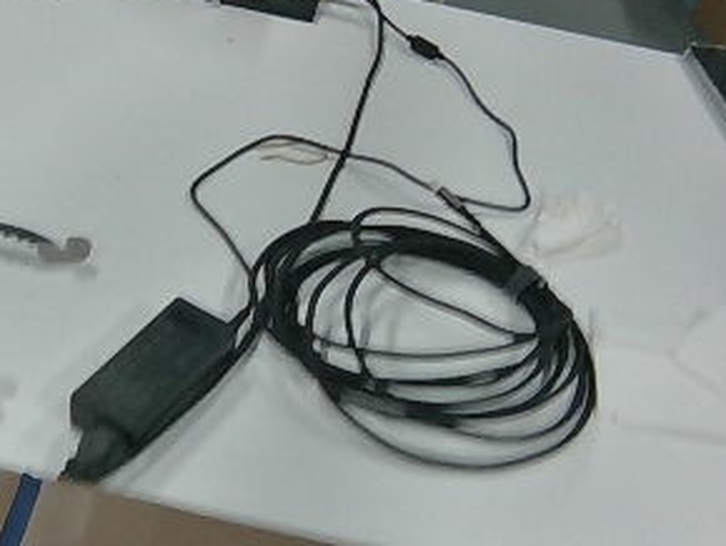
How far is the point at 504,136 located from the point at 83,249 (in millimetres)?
373

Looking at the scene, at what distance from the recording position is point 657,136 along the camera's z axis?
3.279 feet

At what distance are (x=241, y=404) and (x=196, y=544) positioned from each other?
17.2 cm

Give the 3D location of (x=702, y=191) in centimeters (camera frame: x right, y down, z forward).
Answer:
(27.0, -6.5, 94.9)

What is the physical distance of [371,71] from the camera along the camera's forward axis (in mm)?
995

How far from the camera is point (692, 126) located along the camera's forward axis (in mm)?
1024

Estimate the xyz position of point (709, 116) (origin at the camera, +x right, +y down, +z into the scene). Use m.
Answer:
(0.302, -0.137, 1.040)

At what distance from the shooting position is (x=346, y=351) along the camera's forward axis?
73.2 centimetres

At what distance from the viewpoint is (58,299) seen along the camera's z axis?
0.725 m

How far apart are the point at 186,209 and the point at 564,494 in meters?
0.323

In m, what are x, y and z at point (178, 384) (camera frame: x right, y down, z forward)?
(-0.104, 0.063, 0.654)

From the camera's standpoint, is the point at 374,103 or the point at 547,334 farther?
the point at 374,103

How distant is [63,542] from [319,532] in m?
0.167

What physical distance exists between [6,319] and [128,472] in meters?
0.141

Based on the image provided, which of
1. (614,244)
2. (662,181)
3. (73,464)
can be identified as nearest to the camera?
(73,464)

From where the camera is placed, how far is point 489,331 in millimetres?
774

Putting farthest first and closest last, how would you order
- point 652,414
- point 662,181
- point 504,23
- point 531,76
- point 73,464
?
point 504,23, point 531,76, point 662,181, point 652,414, point 73,464

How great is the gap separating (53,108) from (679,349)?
0.488 m

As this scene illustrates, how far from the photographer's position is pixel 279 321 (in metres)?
0.735

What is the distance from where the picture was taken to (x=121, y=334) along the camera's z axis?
0.714 m

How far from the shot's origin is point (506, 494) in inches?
26.78

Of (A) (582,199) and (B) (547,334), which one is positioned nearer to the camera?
(B) (547,334)

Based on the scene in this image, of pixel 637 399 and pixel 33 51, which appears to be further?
pixel 33 51
